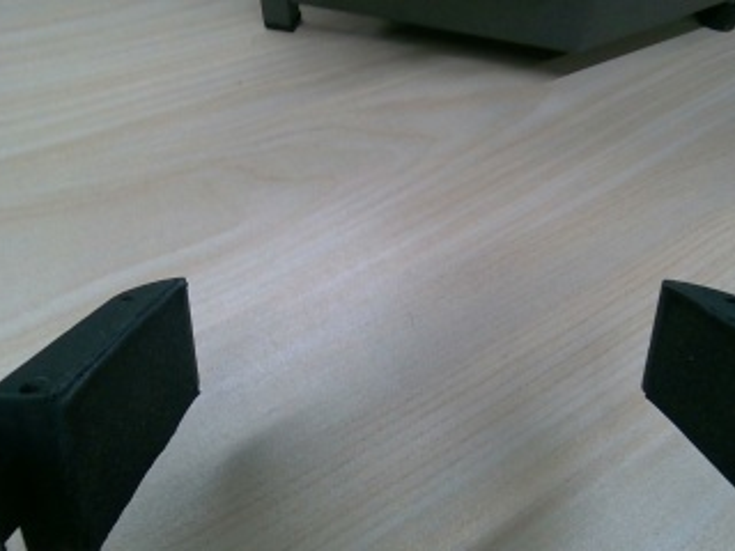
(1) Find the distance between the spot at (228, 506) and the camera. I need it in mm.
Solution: 130 mm
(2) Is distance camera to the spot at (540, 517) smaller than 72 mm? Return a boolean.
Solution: False
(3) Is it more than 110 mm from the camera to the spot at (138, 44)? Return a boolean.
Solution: True
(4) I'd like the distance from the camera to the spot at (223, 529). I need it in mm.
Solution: 127 mm
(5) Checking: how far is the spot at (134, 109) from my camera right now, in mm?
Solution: 231 mm
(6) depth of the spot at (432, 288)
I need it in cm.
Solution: 17.6 cm
